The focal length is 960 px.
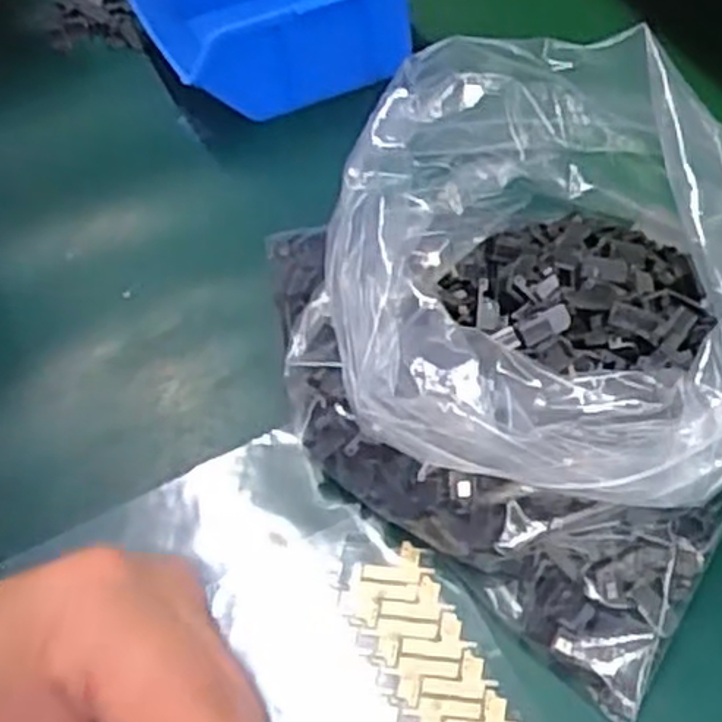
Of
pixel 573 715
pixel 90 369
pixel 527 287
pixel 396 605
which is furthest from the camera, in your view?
pixel 90 369

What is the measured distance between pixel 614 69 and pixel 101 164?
11.30 inches

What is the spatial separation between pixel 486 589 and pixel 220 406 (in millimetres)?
151

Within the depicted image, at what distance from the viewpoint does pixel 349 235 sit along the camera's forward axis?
36.1cm

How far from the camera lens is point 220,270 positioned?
48.2 centimetres

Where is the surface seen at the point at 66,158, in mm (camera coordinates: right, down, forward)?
(-150, -107, 544)

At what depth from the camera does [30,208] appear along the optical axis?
52.7 centimetres

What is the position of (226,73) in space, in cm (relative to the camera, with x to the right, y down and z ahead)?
(-6.7, -15.0, 52.4)

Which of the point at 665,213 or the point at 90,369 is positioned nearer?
the point at 665,213

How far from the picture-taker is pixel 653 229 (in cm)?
43.0

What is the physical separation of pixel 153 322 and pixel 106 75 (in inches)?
7.44

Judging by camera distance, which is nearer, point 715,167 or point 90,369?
point 715,167

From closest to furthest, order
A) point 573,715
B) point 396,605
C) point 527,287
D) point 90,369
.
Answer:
point 573,715, point 396,605, point 527,287, point 90,369

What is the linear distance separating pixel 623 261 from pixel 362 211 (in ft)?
0.415

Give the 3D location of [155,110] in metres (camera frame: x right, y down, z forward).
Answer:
(-0.109, -0.139, 0.563)

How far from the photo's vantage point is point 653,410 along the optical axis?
0.332m

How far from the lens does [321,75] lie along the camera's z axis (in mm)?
533

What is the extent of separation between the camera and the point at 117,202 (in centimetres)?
52.2

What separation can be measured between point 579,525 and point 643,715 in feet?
0.230

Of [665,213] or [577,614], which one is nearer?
[577,614]

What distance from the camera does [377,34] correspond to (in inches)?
20.72

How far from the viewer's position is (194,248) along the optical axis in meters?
0.493
